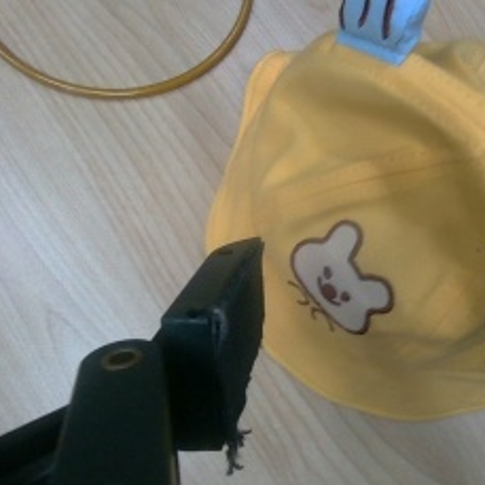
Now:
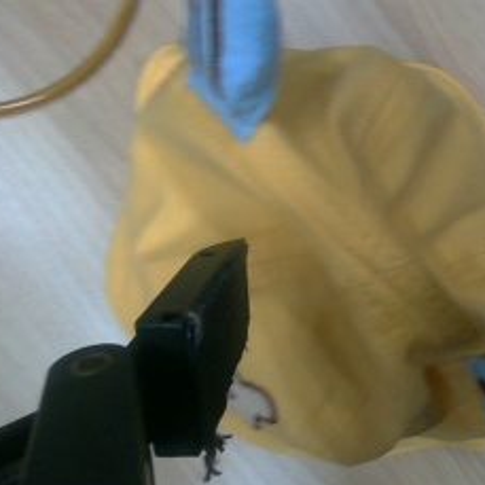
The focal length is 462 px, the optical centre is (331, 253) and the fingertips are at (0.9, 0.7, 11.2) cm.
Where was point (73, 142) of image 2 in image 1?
[185, 125]
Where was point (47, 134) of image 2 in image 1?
[165, 117]
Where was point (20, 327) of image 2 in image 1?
[123, 273]
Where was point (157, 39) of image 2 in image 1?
[258, 50]
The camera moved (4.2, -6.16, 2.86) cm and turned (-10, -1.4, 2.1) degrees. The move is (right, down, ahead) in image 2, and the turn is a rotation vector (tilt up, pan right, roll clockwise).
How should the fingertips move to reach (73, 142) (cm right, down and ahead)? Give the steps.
Match in image 1: (185, 125)
Lens distortion: small
Without the rotation = (185, 125) rotated by (10, 1.4, -2.1) degrees = (182, 40)
Parallax in x = 182 - 73 = 109 px
Pixels from centre = 182 - 331 = -149 px
Depth = (focal length * move right - pixels from centre * move ahead) / parallax = (462 * 4.2 - (-149) * 2.86) / 109 = (1940.4 - (-426.14)) / 109 = 2366.54 / 109 = 21.7 cm
Right of the camera ≈ -12.3 cm
Down from the camera ≈ -5.2 cm
Offset = (right, down, depth) - fingertips = (-12.3, -5.2, 21.7) - (0.9, 0.7, 11.2) = (-13.2, -5.9, 10.5) cm
If I closed now, would that point be between the fingertips? no
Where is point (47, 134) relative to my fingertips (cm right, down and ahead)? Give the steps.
Match in image 1: (165, 117)
Lens distortion: small
Without the rotation = (165, 117) rotated by (10, 1.4, -2.1) degrees = (160, 32)
Parallax in x = 160 - 47 = 113 px
Pixels from centre = 160 - 331 = -171 px
Depth = (focal length * move right - pixels from centre * move ahead) / parallax = (462 * 4.2 - (-171) * 2.86) / 113 = (1940.4 - (-489.06)) / 113 = 2429.46 / 113 = 21.5 cm
Right of the camera ≈ -13.4 cm
Down from the camera ≈ -5.6 cm
Offset = (right, down, depth) - fingertips = (-13.4, -5.6, 21.5) - (0.9, 0.7, 11.2) = (-14.3, -6.3, 10.3) cm
If I closed now, would that point be between the fingertips? no
